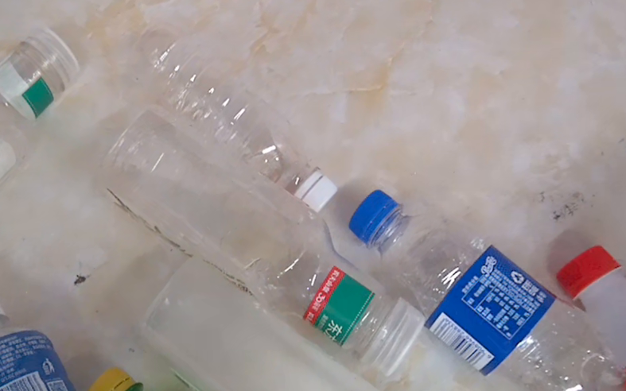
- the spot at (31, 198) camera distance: 14 in
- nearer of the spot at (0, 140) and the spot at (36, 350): The spot at (36, 350)
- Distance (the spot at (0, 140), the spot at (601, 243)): 16 in
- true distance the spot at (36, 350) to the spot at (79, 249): 4 in
